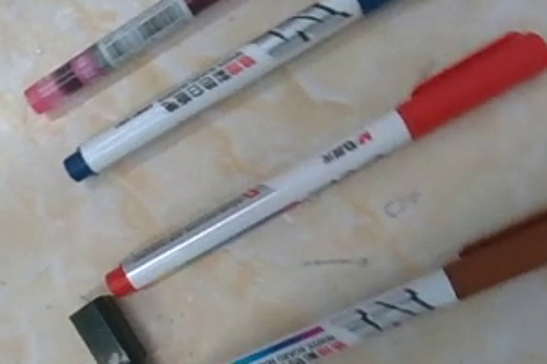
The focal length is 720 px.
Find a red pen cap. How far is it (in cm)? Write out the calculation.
Position in the image: (514, 57)
Edges: (405, 121), (543, 42)
Size in pixels = √((543 − 405)² + (121 − 42)²) = 159 px
Real size ≈ 4.0 cm
Depth = focal length × real size / size in pixels = 720 × 4.0 / 159 = 18.1 cm
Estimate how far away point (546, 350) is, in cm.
20.0
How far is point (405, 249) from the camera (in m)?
0.209
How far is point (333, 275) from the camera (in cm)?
21.4
